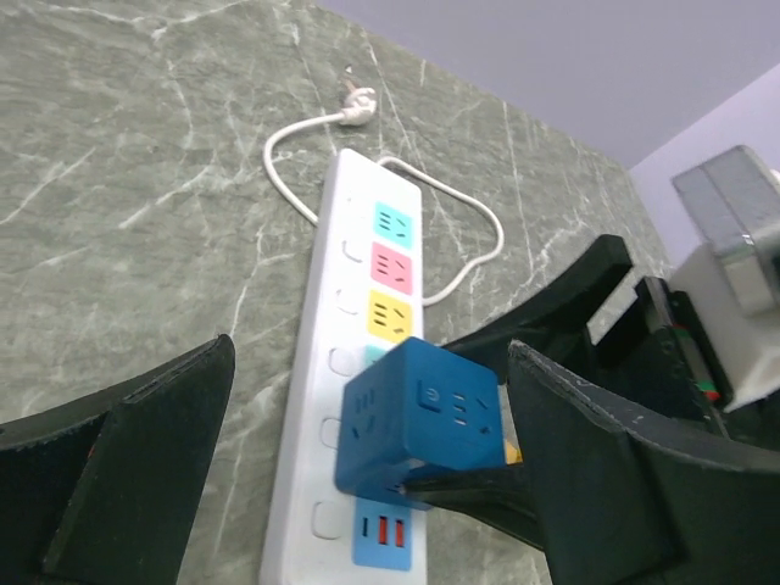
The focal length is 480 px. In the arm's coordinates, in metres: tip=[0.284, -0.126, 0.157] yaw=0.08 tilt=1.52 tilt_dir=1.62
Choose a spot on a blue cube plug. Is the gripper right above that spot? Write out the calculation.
Blue cube plug: at (421, 413)
Going straight down, the gripper lands at: (220, 464)
Offset right in the image: about 0.056 m
Offset up in the image: about 0.010 m
Image right, in the arm's axes = (cos(yaw), sin(yaw)) = (cos(0.08), sin(0.08)) = (0.997, 0.080)
Image up, in the arm's axes = (-sin(yaw), cos(yaw)) = (-0.080, 0.997)
Move = offset right * image right + offset up * image up = 0.056 * (0.997, 0.080) + 0.010 * (-0.080, 0.997) = (0.055, 0.014) m
Goal = tip + move = (0.284, -0.126) + (0.055, 0.014) = (0.339, -0.112) m
Distance to move = sqrt(0.055^2 + 0.014^2) = 0.057 m
Lined up (within 0.02 m)? 0.057 >= 0.02, so no
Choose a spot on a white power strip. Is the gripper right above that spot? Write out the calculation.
White power strip: at (363, 293)
Going straight down, the gripper lands at: (220, 464)
Offset right in the image: about 0.056 m
Offset up in the image: about 0.111 m
Image right, in the arm's axes = (cos(yaw), sin(yaw)) = (cos(0.08), sin(0.08)) = (0.997, 0.080)
Image up, in the arm's axes = (-sin(yaw), cos(yaw)) = (-0.080, 0.997)
Move = offset right * image right + offset up * image up = 0.056 * (0.997, 0.080) + 0.111 * (-0.080, 0.997) = (0.047, 0.115) m
Goal = tip + move = (0.284, -0.126) + (0.047, 0.115) = (0.331, -0.011) m
Distance to move = sqrt(0.047^2 + 0.115^2) = 0.124 m
Lined up (within 0.02 m)? 0.124 >= 0.02, so no
